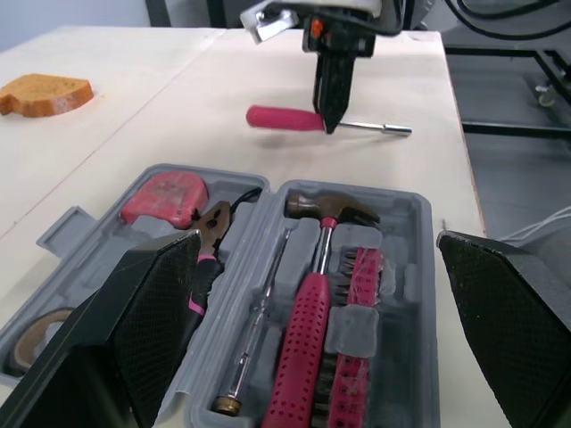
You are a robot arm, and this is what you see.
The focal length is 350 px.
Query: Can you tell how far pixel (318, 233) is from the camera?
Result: 25.6 cm.
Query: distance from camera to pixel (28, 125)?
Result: 43.6 cm.
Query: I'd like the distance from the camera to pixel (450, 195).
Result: 30.7 cm.
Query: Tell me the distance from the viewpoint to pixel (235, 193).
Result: 30.3 cm.
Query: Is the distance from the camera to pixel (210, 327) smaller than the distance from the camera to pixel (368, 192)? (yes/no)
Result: Yes.
